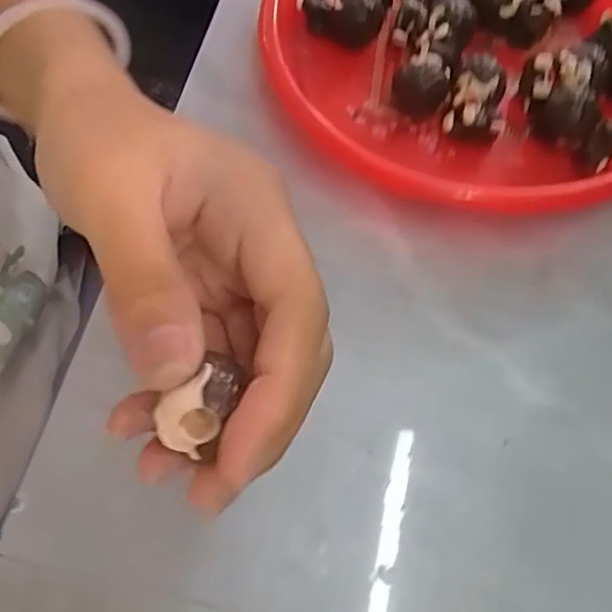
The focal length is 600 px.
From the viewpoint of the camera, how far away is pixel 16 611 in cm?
19.9

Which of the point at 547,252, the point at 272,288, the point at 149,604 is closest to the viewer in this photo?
the point at 272,288

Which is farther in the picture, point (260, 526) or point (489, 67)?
point (489, 67)

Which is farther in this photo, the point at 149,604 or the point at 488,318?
the point at 488,318

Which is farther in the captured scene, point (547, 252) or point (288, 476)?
point (547, 252)

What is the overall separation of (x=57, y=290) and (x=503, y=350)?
290mm

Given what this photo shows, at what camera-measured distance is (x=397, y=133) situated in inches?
10.70

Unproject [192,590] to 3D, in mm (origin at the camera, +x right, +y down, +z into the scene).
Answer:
(-37, 94, 203)

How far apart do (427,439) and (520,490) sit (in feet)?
0.120

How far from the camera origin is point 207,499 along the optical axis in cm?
14.3

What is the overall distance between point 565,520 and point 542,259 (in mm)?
103

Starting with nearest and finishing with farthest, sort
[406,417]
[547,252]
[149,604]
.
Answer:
[149,604] → [406,417] → [547,252]

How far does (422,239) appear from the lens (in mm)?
254

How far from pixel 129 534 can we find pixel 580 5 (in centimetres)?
32.2

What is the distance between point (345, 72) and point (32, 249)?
0.183m

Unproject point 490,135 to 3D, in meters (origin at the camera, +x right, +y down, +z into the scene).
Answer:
(0.081, -0.075, 0.256)

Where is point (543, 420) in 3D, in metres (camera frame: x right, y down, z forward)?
(0.089, 0.043, 0.225)

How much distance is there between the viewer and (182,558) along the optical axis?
20.6 cm

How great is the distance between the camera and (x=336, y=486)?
0.691 feet

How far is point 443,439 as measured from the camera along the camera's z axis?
0.222 meters

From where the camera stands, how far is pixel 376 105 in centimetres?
28.1

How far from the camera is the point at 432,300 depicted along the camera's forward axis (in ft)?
0.803

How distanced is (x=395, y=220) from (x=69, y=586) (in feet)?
0.601
